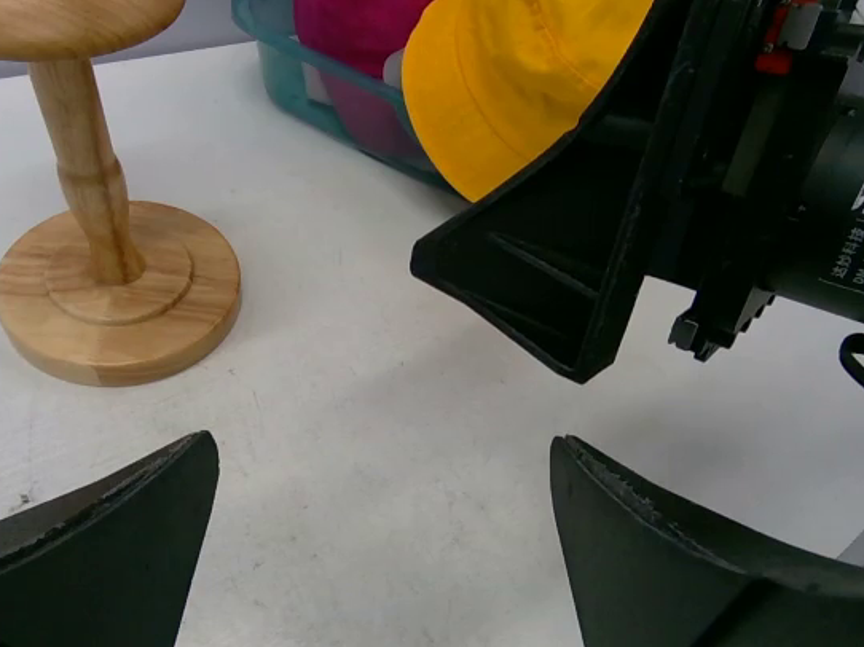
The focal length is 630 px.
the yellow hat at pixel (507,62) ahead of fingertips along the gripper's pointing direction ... 35 centimeters
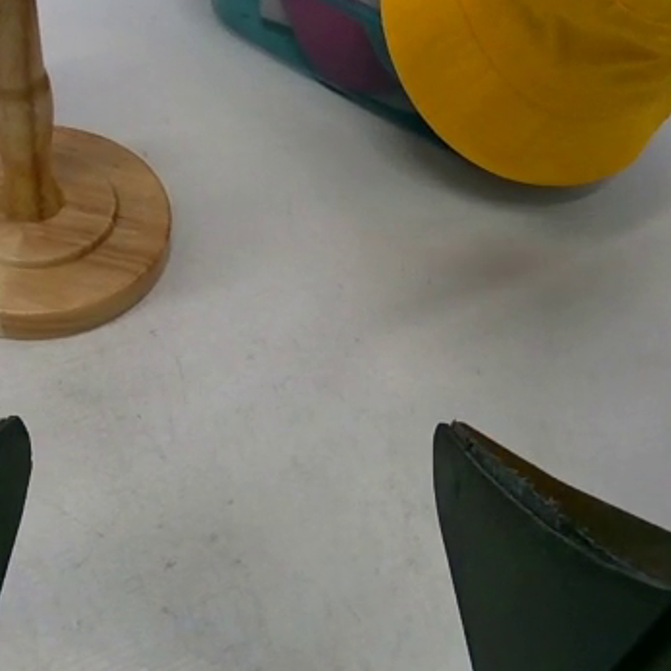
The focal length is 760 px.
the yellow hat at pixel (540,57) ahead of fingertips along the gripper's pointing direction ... 33 centimeters
